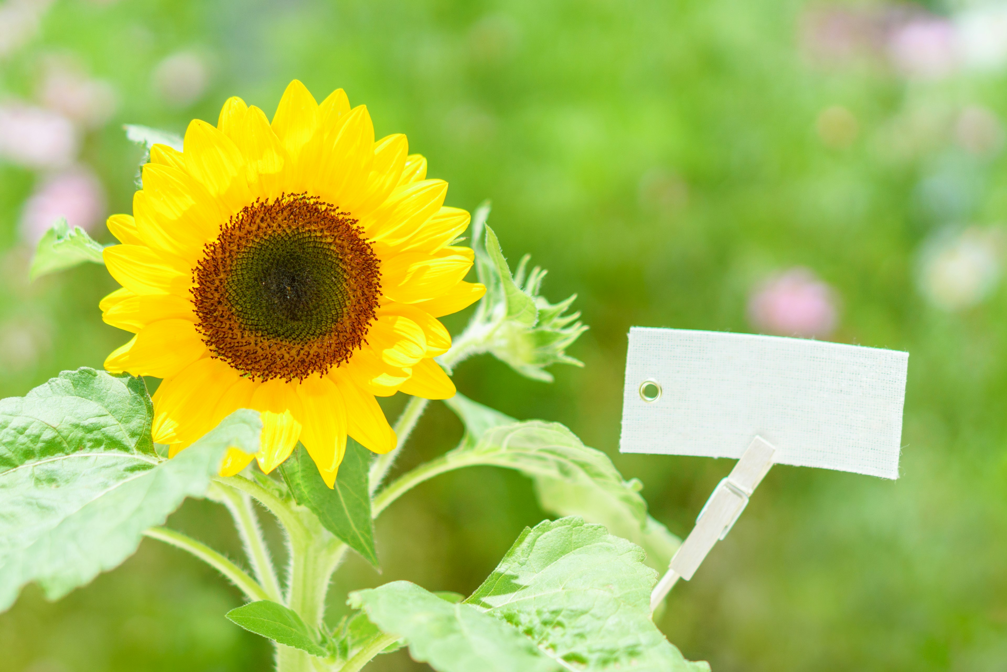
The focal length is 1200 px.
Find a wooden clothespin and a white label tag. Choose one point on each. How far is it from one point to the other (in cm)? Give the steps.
Wooden clothespin: pixel (717, 515), depth ~ 32.4 cm
White label tag: pixel (764, 399), depth ~ 32.2 cm
Gap across the image ~ 3.4 cm
Depth gap = 32.4 - 32.2 = 0.2 cm
Distance = sqrt(gap across the image**2 + depth gap**2) = sqrt(3.4**2 + 0.2**2) = 3.4 cm
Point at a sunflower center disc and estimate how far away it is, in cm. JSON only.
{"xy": [287, 289], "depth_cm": 31.7}
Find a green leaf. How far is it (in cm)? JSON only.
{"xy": [581, 492], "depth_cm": 40.6}
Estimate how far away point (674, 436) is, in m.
0.325
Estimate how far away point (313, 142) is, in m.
0.304
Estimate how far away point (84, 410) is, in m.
0.302
